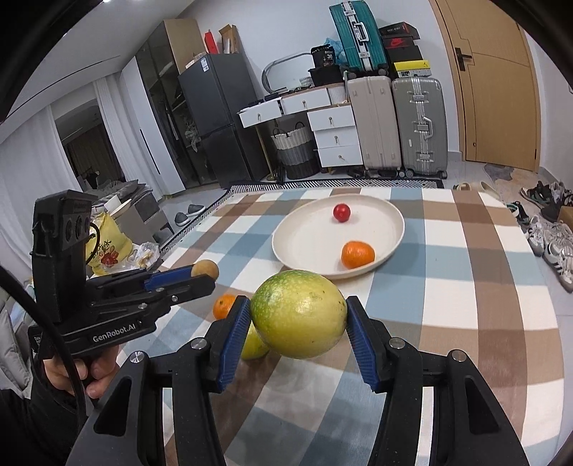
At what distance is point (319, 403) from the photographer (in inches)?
7.06

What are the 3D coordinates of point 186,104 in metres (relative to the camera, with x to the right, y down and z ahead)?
(-1.513, -1.960, 2.258)

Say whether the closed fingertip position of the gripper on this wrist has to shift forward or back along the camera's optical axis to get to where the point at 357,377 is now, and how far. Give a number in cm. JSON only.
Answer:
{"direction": "forward", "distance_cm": 6.2}

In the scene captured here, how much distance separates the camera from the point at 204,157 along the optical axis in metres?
2.749

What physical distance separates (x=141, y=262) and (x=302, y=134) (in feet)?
5.875

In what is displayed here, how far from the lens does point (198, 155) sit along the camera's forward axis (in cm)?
279.8

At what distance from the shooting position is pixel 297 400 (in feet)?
0.616

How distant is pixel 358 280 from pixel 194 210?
243.3 centimetres

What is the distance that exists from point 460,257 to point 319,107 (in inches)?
70.06

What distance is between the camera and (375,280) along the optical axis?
0.284 metres

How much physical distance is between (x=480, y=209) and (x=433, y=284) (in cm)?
24.1

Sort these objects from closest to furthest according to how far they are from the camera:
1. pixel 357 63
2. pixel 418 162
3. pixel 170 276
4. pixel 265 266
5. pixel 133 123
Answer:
pixel 170 276
pixel 265 266
pixel 357 63
pixel 418 162
pixel 133 123

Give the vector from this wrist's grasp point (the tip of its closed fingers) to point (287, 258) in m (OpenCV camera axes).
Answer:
(-0.017, -0.020, 0.225)

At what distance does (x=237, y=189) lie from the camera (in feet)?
8.242

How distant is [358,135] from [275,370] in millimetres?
1868

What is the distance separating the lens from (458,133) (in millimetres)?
1614

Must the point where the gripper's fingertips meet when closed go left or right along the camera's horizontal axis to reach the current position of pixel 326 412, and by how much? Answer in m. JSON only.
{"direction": "right", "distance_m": 0.028}

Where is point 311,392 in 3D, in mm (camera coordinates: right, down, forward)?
(14, 149, 191)

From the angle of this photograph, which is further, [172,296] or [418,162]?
[418,162]

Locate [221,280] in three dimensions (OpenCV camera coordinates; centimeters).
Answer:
(-13.6, 5.9, 38.0)

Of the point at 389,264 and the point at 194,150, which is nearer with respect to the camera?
the point at 389,264

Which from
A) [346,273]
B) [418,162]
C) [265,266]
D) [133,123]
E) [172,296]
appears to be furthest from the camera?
[133,123]

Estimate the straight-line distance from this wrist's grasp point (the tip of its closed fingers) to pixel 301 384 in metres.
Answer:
0.130

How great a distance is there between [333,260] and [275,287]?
22.8 cm

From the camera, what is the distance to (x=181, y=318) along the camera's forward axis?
325mm

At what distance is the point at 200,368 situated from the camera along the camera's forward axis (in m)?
0.065
